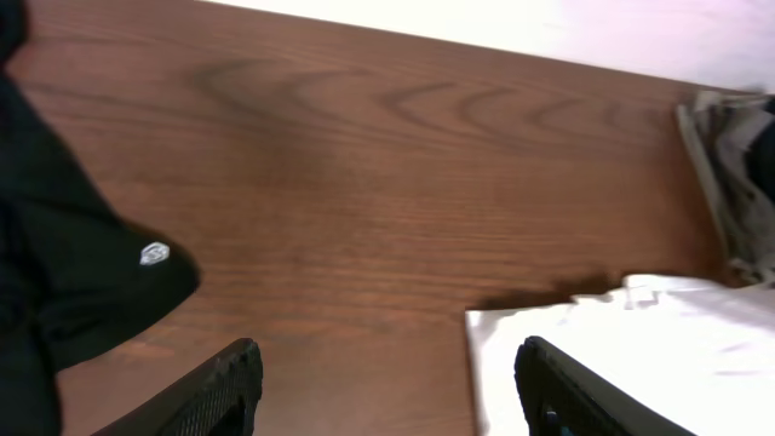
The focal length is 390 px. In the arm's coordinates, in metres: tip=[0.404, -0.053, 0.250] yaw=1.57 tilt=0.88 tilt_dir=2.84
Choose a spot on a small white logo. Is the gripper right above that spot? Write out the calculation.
Small white logo: at (154, 254)
Where the gripper would land: (283, 367)
Gap right in the picture ≈ -0.107 m
Gap up in the picture ≈ 0.081 m
Picture right, in the arm's axes = (cos(yaw), sin(yaw)) = (cos(1.57), sin(1.57)) = (0.001, 1.000)
Picture up, in the arm's axes = (-sin(yaw), cos(yaw)) = (-1.000, 0.001)
Move = gap right × picture right + gap up × picture up = -0.107 × (0.001, 1.000) + 0.081 × (-1.000, 0.001) = (-0.081, -0.107) m
Target = tip + move = (0.404, -0.053) + (-0.081, -0.107) = (0.323, -0.160) m
Length of the move = √((-0.081)² + (-0.107)²) = 0.134 m
Lined up (within 0.02 m)? 0.134 ≥ 0.02, so no
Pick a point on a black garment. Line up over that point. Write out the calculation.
Black garment: at (95, 277)
Where the gripper would land: (283, 367)
Gap right in the picture ≈ -0.144 m
Gap up in the picture ≈ 0.061 m
Picture right, in the arm's axes = (cos(yaw), sin(yaw)) = (cos(1.57), sin(1.57)) = (0.001, 1.000)
Picture up, in the arm's axes = (-sin(yaw), cos(yaw)) = (-1.000, 0.001)
Move = gap right × picture right + gap up × picture up = -0.144 × (0.001, 1.000) + 0.061 × (-1.000, 0.001) = (-0.061, -0.144) m
Target = tip + move = (0.404, -0.053) + (-0.061, -0.144) = (0.343, -0.197) m
Length of the move = √((-0.061)² + (-0.144)²) = 0.156 m
Lined up before moving (within 0.02 m)? 0.156 ≥ 0.02, so no
